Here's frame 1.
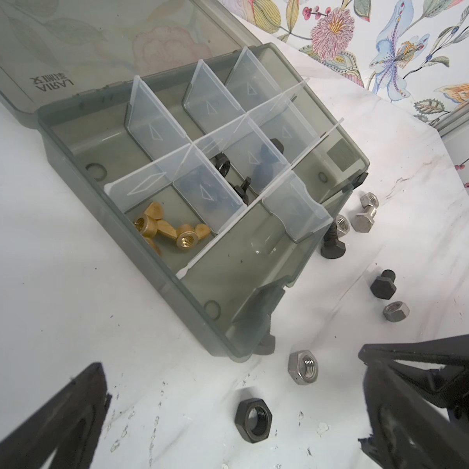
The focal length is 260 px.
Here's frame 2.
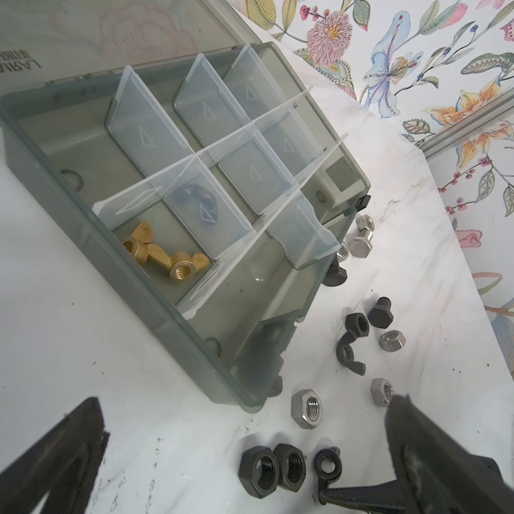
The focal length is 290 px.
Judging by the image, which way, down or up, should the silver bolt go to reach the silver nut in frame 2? down
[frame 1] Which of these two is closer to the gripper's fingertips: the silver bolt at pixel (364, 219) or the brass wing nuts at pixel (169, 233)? brass wing nuts
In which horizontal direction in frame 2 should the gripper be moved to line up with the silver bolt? right
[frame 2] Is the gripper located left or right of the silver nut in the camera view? left
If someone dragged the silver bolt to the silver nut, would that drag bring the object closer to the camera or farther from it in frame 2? closer
